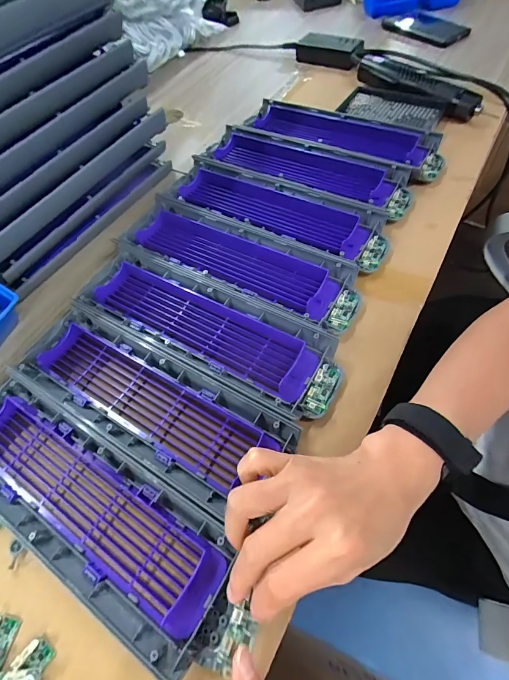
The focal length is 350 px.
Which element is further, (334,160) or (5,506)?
(334,160)

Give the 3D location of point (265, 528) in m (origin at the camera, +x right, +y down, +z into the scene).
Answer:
(0.006, 0.106, 0.199)

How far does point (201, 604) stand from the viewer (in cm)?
23.4

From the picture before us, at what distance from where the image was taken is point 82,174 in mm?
407

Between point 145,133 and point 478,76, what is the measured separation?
0.604 meters

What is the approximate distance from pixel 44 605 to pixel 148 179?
1.575 feet

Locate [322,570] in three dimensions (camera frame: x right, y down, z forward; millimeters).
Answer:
(34, 116, 178)

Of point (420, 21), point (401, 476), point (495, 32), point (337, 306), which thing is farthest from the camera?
point (420, 21)

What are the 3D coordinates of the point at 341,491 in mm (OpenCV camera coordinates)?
(50, 87, 203)

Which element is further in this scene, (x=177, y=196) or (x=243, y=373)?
(x=177, y=196)

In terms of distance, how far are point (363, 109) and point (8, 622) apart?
2.354 feet

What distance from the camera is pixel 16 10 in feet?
1.393

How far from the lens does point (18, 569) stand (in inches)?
10.47

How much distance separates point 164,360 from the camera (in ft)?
1.037

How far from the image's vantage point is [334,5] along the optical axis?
34.24 inches

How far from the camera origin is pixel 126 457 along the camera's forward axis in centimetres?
27.3

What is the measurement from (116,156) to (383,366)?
1.289 ft

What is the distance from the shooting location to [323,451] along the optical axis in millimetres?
283

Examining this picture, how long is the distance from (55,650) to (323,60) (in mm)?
953

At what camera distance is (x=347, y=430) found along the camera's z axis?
291mm

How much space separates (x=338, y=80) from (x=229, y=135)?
326mm

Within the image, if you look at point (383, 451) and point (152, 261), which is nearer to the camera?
point (383, 451)

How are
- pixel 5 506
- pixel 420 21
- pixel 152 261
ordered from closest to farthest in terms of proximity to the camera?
1. pixel 5 506
2. pixel 152 261
3. pixel 420 21
